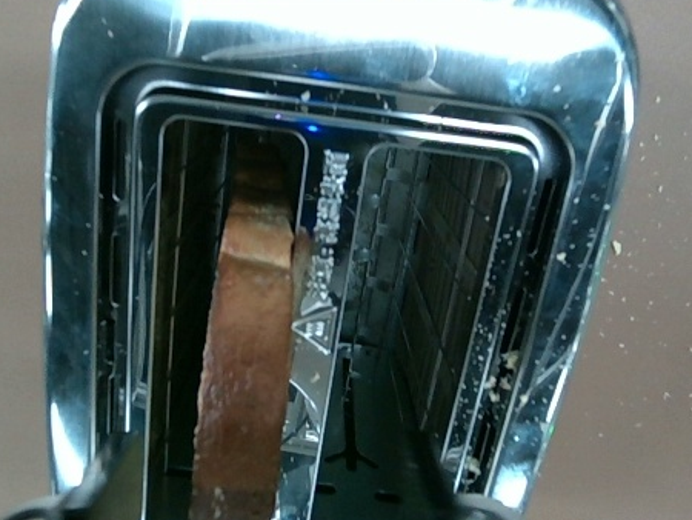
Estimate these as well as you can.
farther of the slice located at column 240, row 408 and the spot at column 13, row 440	the spot at column 13, row 440
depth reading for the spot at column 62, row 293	159 mm
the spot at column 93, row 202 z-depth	150 mm
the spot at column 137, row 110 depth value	141 mm
